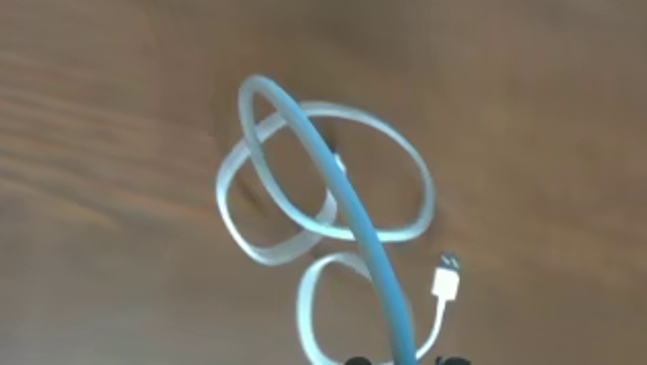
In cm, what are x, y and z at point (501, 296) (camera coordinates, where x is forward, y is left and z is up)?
(45.1, -12.4, -7.9)

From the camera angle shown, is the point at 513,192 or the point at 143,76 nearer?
the point at 143,76

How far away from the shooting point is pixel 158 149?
1.396 ft

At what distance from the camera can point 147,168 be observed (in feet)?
1.386

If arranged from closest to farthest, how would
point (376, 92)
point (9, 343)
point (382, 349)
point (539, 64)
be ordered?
point (9, 343)
point (382, 349)
point (376, 92)
point (539, 64)

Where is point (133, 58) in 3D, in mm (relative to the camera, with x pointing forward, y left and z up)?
(433, 117, 79)

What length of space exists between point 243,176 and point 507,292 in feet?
0.643

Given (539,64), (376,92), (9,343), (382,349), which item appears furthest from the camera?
(539,64)

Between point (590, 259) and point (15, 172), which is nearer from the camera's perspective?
point (15, 172)

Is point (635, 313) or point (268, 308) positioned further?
point (635, 313)

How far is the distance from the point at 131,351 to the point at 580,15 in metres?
0.403

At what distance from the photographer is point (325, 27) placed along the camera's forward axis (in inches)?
18.14

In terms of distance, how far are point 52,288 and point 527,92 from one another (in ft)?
1.121

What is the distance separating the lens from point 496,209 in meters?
0.462

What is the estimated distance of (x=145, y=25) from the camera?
43.8cm

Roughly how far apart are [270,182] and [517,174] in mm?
179

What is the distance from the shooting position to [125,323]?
0.405 m

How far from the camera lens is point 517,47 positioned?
48.8 centimetres

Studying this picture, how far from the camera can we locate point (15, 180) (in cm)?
40.8

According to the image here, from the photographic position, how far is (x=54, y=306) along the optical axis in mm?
400

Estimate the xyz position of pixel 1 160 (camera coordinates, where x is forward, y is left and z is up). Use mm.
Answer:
(408, 184, 13)

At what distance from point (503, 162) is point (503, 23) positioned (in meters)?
0.109
